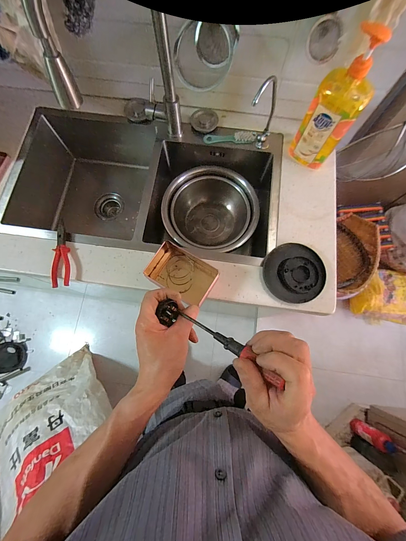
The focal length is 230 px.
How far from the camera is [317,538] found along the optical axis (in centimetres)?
19.5

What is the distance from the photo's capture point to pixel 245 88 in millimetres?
651

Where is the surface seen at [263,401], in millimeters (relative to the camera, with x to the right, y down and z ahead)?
(64, 140, 248)

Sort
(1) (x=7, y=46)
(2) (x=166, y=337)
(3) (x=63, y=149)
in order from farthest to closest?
(3) (x=63, y=149), (1) (x=7, y=46), (2) (x=166, y=337)

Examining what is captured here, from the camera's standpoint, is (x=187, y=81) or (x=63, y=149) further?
(x=63, y=149)

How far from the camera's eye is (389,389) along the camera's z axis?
1228 millimetres

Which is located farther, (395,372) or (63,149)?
(395,372)

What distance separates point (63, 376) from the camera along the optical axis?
44.31 inches

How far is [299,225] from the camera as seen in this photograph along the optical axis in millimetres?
626

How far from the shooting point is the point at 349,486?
0.929 feet

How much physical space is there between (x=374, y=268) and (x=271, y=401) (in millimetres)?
839

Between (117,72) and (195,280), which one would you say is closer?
(195,280)

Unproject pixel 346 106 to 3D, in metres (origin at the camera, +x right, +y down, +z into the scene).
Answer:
(0.314, -0.359, 0.508)

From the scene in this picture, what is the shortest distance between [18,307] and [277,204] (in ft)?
5.118

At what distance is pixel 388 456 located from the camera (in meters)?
0.923

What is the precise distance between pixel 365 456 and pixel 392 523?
101.0 centimetres

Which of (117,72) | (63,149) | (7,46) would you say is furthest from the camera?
(63,149)

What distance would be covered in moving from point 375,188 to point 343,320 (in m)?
0.721

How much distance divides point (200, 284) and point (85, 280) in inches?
11.65

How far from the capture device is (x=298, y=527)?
20.1 centimetres

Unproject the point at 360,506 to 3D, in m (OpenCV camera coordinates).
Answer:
(0.190, 0.285, 0.279)

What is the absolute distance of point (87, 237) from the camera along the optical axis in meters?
0.631

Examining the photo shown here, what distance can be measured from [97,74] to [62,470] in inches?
34.89
